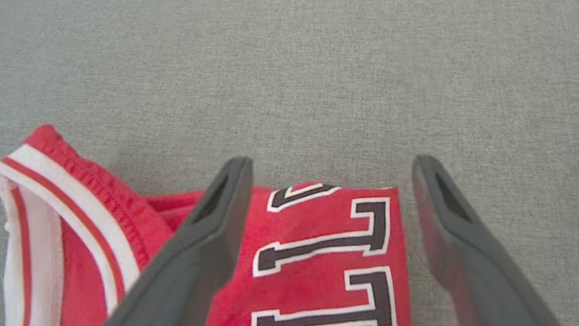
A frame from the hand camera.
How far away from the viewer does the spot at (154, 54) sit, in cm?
30.6 centimetres, roughly.
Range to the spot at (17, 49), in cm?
It's roughly 35.3 centimetres from the lens.
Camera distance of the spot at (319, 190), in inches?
I'd estimate 7.8 inches.
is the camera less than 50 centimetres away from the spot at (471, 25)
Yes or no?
Yes.
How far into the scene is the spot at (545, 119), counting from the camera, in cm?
Looks like 21.1 centimetres.
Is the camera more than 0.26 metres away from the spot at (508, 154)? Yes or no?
No.
